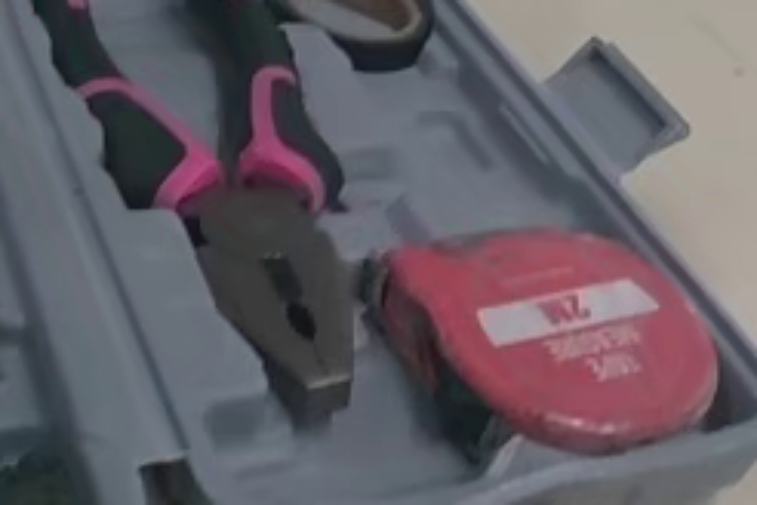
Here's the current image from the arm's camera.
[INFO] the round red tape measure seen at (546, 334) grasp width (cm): 6.2
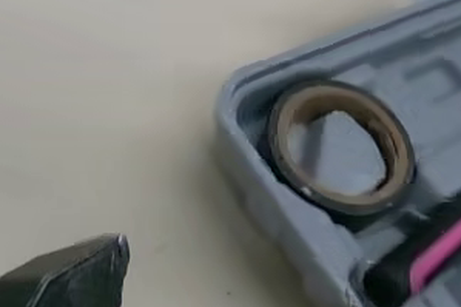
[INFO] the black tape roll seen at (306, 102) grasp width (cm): 4.4
